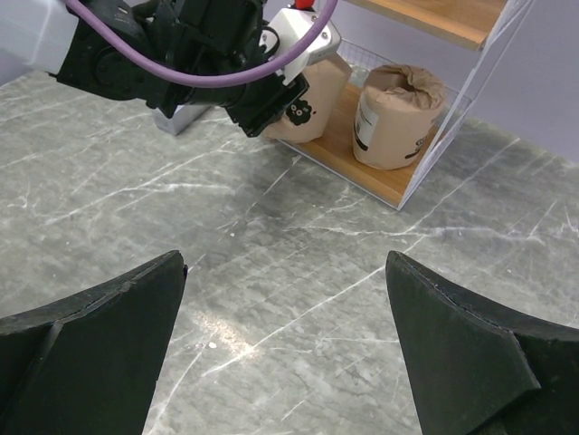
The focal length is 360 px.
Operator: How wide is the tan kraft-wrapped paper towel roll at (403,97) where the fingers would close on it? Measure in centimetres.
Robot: 10.0 cm
